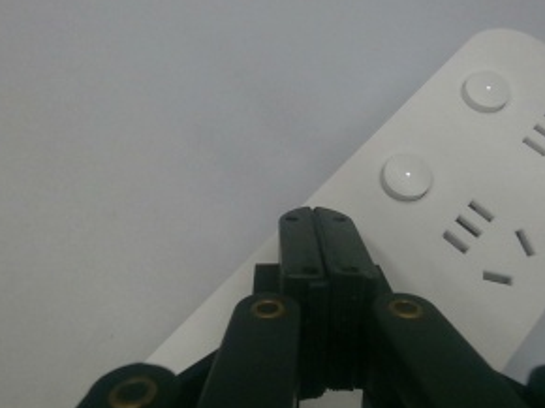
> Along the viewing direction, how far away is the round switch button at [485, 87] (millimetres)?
128 mm.
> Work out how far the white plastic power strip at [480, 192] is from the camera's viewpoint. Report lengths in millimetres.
117 mm.
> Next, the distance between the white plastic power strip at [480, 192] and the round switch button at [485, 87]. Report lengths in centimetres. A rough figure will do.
4 cm.
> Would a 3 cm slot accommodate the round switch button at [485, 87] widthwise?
Yes.
